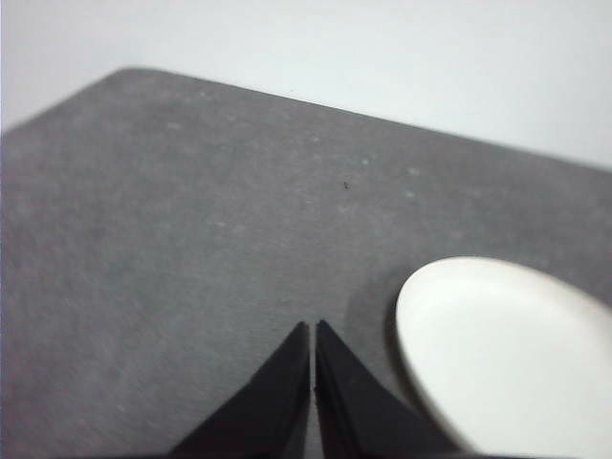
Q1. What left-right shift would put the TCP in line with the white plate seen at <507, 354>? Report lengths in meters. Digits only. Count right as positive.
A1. 0.135

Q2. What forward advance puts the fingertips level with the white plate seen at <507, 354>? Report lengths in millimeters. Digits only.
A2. 151

